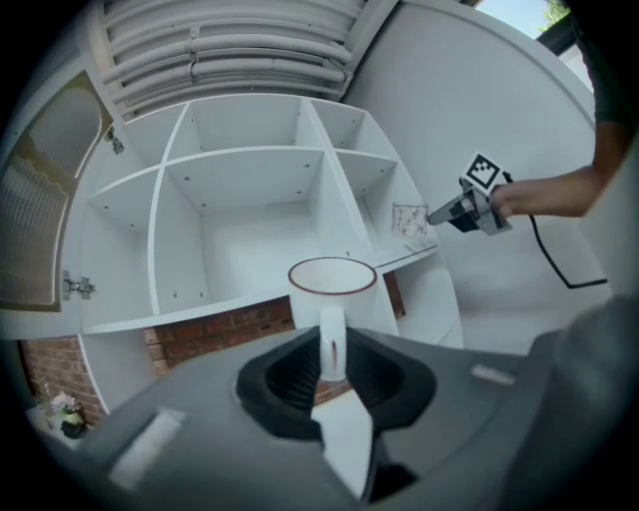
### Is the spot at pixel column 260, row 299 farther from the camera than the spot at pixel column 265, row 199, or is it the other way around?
It's the spot at pixel column 265, row 199.

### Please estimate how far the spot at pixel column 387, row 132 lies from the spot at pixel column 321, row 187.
Close to 30.8 inches.

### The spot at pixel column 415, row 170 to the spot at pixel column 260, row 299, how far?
Looks like 36.4 inches.

